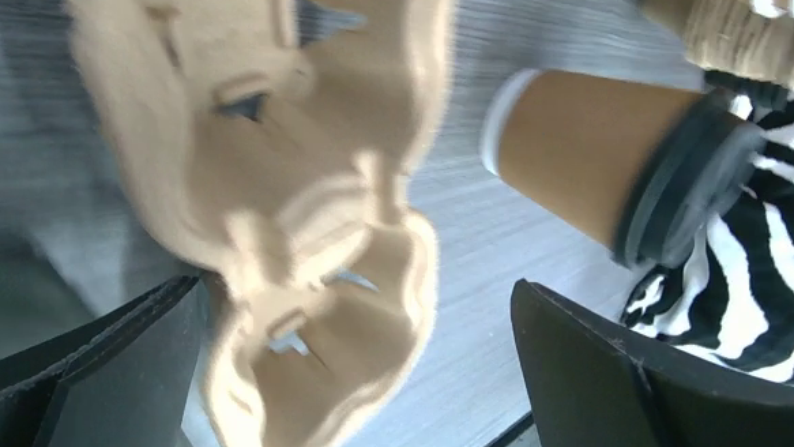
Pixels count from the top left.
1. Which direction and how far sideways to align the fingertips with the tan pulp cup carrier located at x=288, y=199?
Left by 2.0 cm.
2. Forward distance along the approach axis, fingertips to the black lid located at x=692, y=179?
Around 6.5 cm.
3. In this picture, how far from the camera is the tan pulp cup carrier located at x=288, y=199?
Around 15.3 cm.
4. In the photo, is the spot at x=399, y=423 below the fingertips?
Yes.
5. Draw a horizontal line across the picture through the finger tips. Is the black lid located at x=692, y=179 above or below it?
Above.
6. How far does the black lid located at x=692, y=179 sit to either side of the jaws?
Right by 13.2 cm.
